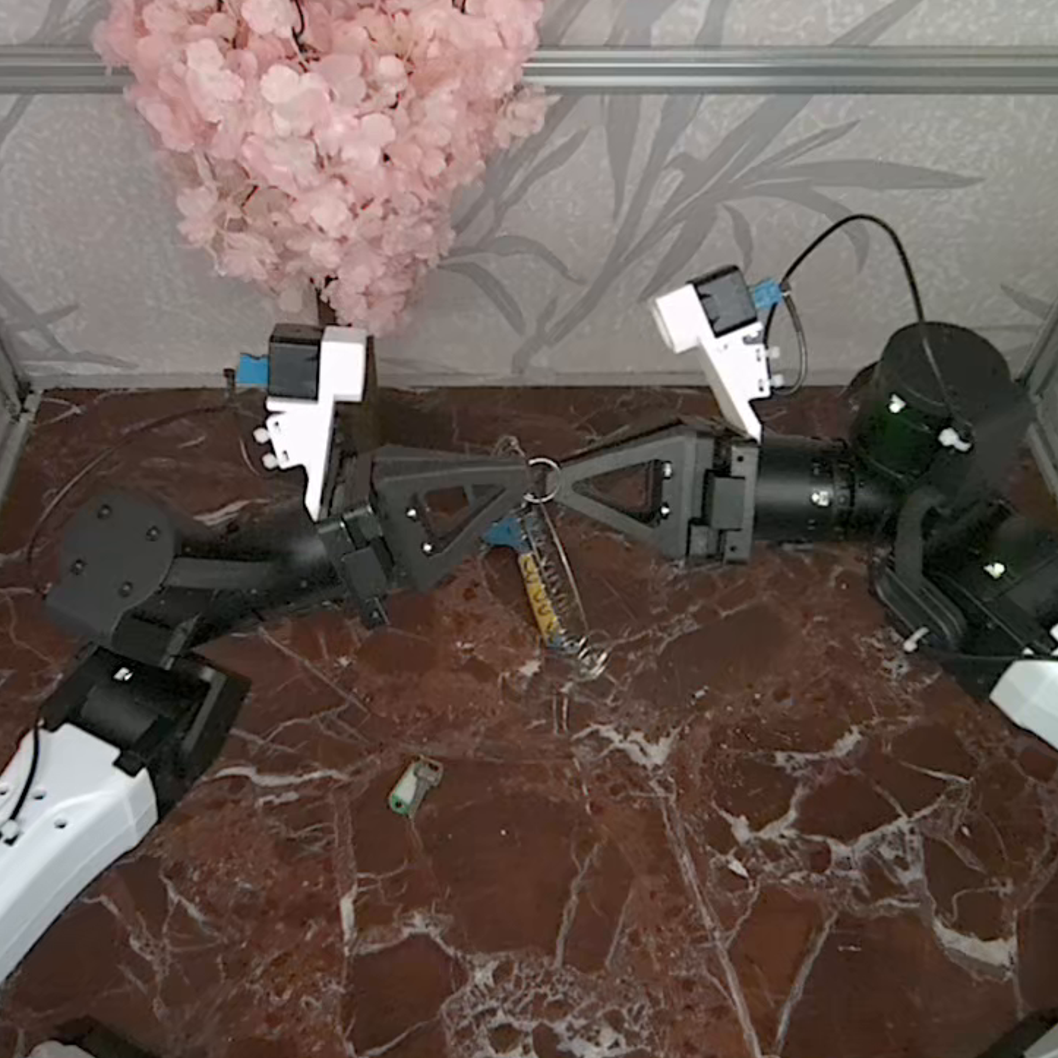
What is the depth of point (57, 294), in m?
1.176
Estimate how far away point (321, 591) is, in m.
0.548
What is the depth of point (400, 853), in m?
0.893
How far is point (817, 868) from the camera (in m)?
0.883
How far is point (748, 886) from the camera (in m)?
0.873
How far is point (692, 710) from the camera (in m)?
0.971
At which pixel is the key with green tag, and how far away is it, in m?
(419, 777), 0.928 m
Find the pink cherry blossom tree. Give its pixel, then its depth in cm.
(324, 40), 76.3 cm
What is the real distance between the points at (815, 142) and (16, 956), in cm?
95.1
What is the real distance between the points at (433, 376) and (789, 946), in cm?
70.7
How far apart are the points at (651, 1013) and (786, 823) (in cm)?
19.6
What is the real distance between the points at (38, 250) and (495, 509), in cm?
78.3
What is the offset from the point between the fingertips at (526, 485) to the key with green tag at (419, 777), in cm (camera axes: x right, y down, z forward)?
-7.6, 25.6, 37.2
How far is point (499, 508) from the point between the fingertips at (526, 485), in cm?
1.8
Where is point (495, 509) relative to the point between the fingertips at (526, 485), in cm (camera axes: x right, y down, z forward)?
-1.6, 1.3, -0.1
